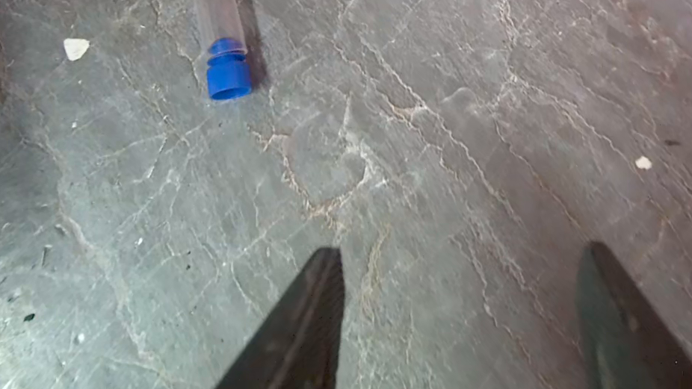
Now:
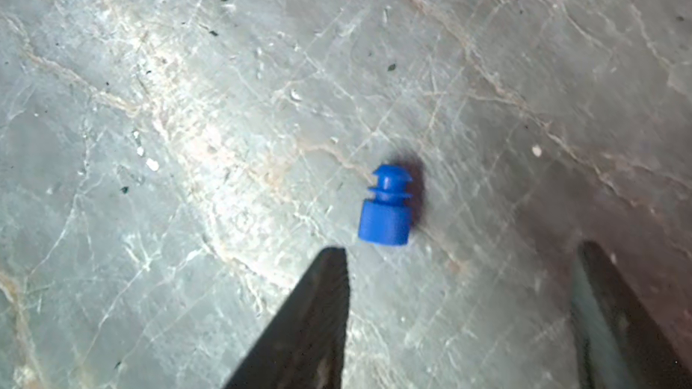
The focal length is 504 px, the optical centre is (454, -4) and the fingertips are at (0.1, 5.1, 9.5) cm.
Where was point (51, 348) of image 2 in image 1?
out of view
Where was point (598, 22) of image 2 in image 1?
[262, 285]
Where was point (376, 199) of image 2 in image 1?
out of view
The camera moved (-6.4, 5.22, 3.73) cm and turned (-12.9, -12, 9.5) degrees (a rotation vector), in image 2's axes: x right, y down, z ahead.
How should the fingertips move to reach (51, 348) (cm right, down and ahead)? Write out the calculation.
Same point in image 1: out of view, so can't triangulate
Estimated depth ≈ 15.8 cm
Right of the camera ≈ -12.7 cm
Down from the camera ≈ 10.3 cm
From the fingertips = (right, down, depth) − fingertips = (-12.7, 10.3, 15.8) − (0.1, 5.1, 9.5) = (-12.8, 5.2, 6.3) cm
Between the fingers? no
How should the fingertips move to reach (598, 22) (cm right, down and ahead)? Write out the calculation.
Same point in image 1: (262, 285)
Lens distortion: small
Without the rotation = (262, 285) rotated by (12.9, 12, -9.5) degrees = (422, 156)
Parallax in x = 422 − 598 = -176 px
Pixels from centre = 422 − 454 = -32 px
Depth = (focal length × move right − pixels from centre × move ahead) ÷ parallax = (504 × (-6.4) − (-32) × 3.73) ÷ (-176) = (-3225.6 − (-119.36)) ÷ (-176) = -3106.24 ÷ (-176) = 17.6 cm
Right of the camera = (x − centre x) × depth ÷ focal length = (598 − 454) × 17.6 ÷ 504 = 5.0 cm
Down from the camera = (y − centre y) × depth ÷ focal length = (22 − (-4)) × 17.6 ÷ 504 = 0.9 cm
From the fingertips = (right, down, depth) − fingertips = (5.0, 0.9, 17.6) − (0.1, 5.1, 9.5) = (4.9, -4.2, 8.1) cm
Between the fingers? no
